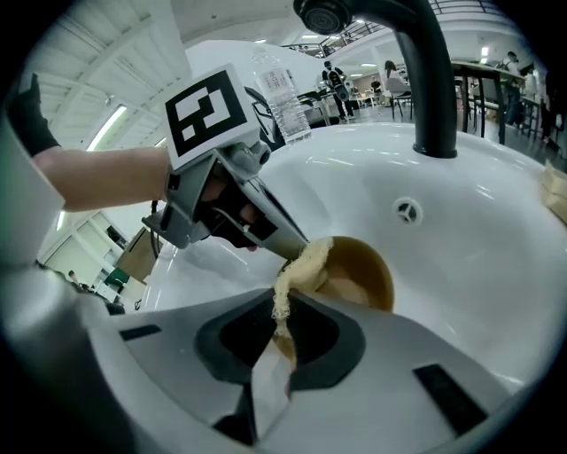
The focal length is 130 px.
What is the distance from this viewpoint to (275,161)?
0.241 m

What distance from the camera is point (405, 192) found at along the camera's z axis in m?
0.090

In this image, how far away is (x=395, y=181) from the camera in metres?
0.099

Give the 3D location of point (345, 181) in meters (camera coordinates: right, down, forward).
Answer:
(0.074, -0.052, 0.148)

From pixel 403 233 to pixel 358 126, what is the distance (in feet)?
0.631

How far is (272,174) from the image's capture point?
0.235m

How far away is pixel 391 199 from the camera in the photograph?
10.3 centimetres

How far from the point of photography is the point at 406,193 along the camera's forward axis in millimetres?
90

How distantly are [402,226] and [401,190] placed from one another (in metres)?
0.032

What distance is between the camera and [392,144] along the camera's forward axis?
11.5cm

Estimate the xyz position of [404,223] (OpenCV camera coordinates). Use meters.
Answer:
(0.106, -0.001, 0.094)

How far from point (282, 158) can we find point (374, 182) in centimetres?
17.3

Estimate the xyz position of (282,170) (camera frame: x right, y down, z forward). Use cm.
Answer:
(-0.2, -9.5, 22.7)

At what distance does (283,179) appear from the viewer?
0.224 meters

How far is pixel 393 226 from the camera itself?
3.96 inches
